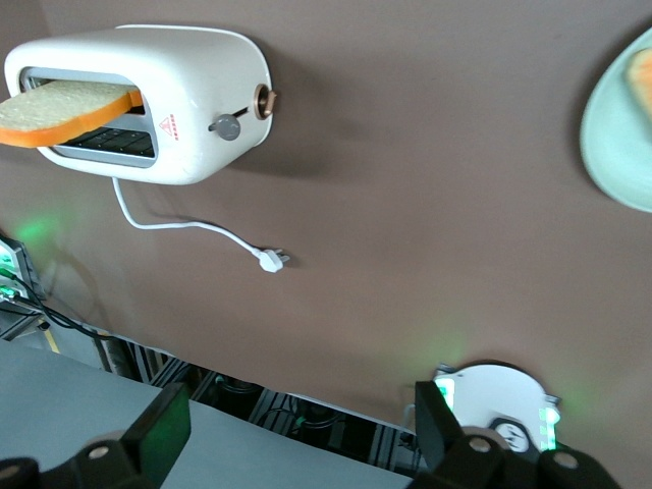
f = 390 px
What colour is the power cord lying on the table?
White
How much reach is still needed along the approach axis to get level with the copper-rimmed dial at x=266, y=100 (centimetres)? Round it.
Approx. 32 centimetres.
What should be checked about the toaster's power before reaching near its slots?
That it is unplugged
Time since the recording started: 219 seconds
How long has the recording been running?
219 seconds
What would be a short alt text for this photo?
Toaster with bread on a brown table
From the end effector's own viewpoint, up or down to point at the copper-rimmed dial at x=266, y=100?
Up.
